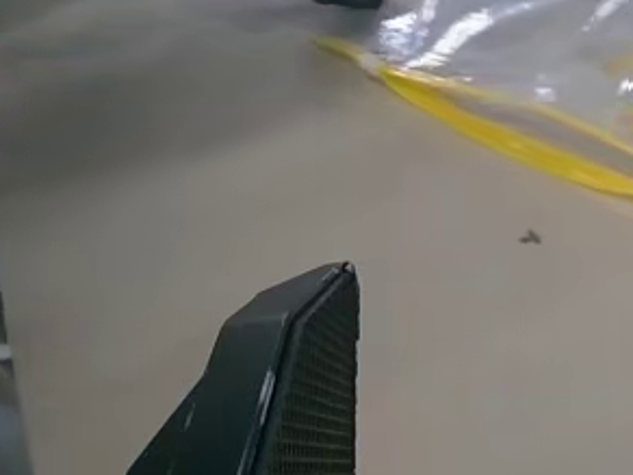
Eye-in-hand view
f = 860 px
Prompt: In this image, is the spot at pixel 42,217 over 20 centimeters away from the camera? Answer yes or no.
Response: yes

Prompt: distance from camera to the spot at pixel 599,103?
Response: 0.332 meters

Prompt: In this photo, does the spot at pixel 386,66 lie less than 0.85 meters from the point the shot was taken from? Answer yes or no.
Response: yes

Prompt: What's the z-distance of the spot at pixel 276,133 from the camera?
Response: 0.365 meters

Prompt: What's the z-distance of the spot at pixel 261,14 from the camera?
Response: 0.429 meters

